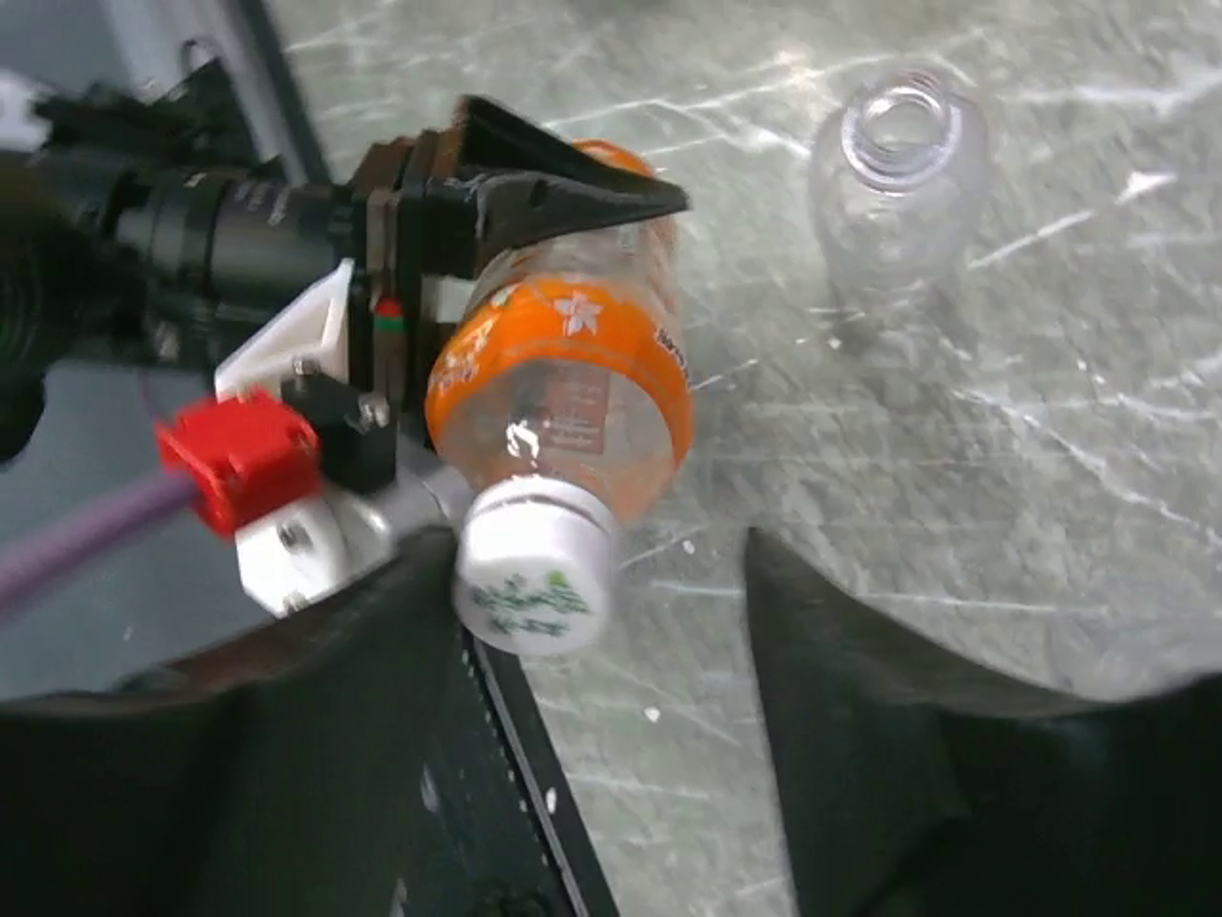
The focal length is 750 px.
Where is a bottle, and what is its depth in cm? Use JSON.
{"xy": [558, 402], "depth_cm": 15.3}
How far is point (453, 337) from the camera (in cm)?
16.7
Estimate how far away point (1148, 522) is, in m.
0.370
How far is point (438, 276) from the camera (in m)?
0.170
